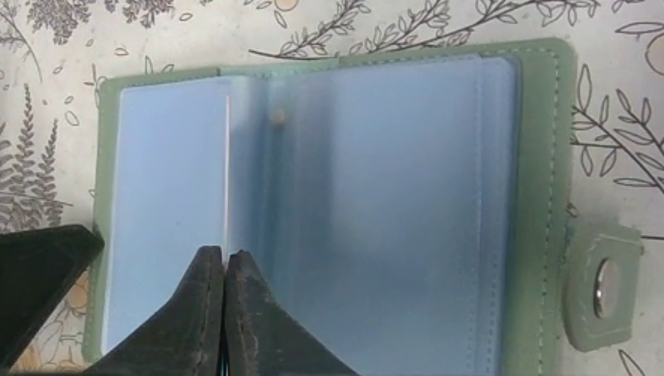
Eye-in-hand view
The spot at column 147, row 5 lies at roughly 8.9in from the camera.
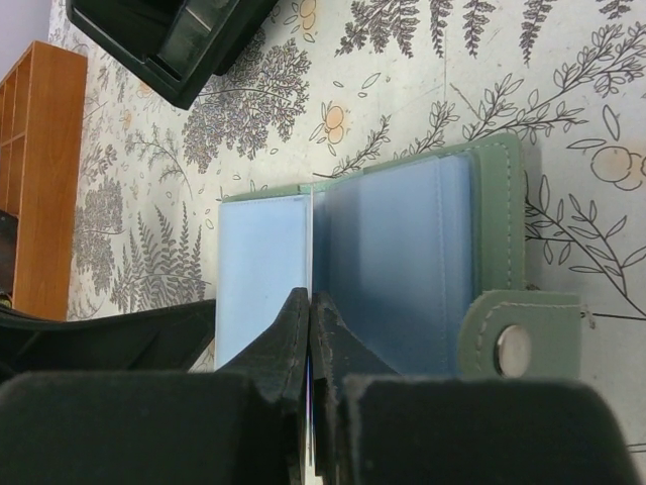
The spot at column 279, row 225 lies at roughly 7.0in from the camera.
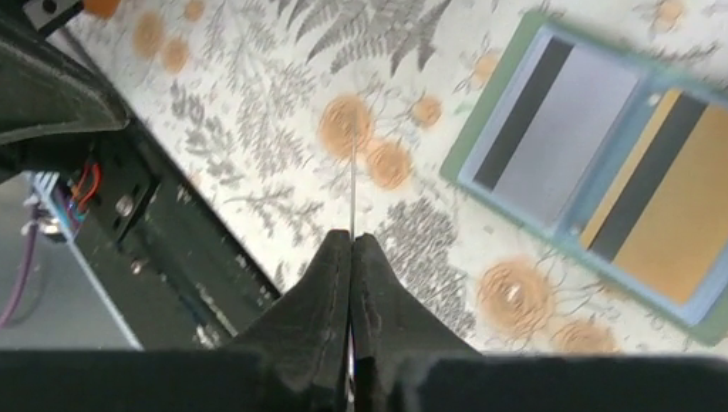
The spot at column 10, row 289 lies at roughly 23.0in from the camera.
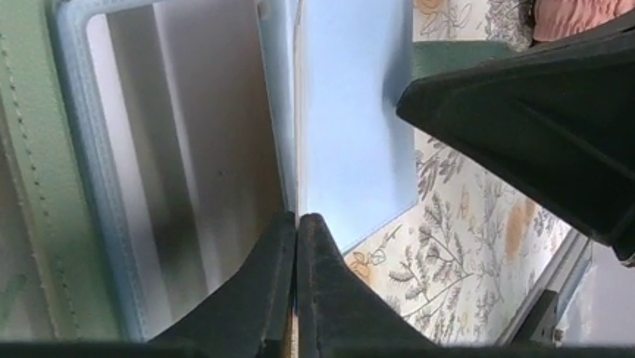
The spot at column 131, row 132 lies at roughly 4.9in from the camera.
